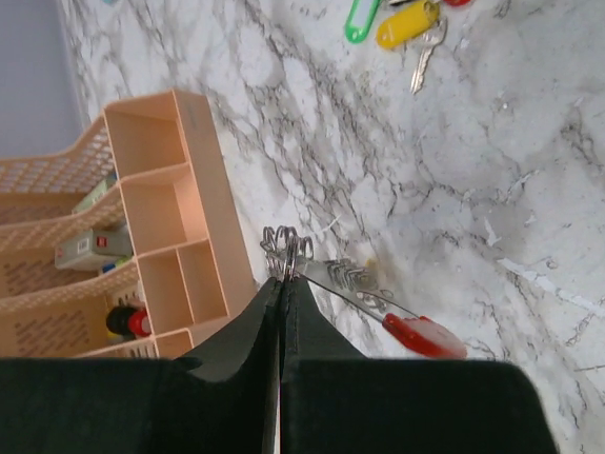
Seen from the camera, which is farther off, the surface at (47, 137) or the surface at (602, 275)?
=> surface at (47, 137)
Can you measure the surface at (27, 433) to the surface at (47, 137)? Use centimetres.
=> 73.1
Measure how far the surface at (4, 114) and the surface at (119, 63) are from each other. Use centimetres.
=> 19.3
Is the surface at (27, 433) nearer to the camera than the surface at (329, 123), or the other way round?
=> surface at (27, 433)
How far off is the surface at (562, 196) from the surface at (329, 123)? Use centimetres.
=> 18.5
